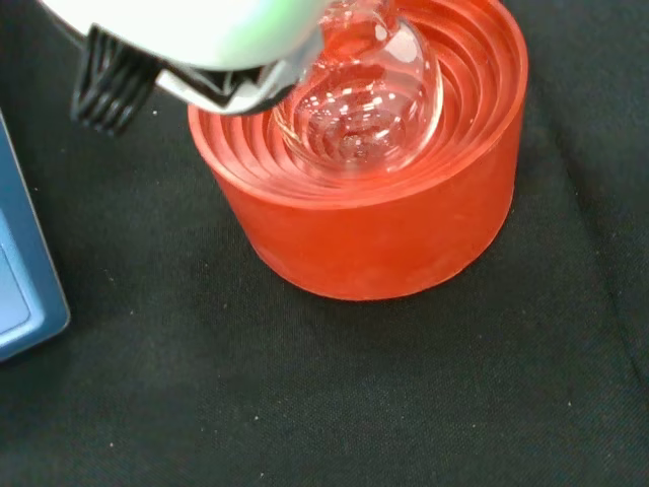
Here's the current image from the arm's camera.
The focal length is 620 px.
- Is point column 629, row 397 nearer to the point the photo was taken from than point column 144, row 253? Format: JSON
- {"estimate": true}
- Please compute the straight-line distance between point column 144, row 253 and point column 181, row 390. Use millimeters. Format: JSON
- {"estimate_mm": 52}
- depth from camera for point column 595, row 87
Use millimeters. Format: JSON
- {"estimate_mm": 217}
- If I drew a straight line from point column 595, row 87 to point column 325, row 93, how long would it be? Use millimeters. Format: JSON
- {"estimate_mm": 106}
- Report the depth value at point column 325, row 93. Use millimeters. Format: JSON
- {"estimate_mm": 168}
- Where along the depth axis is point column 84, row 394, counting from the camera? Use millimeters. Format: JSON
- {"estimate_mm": 190}
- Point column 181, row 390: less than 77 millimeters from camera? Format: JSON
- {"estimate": false}
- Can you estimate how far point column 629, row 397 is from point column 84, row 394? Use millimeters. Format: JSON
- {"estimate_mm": 156}
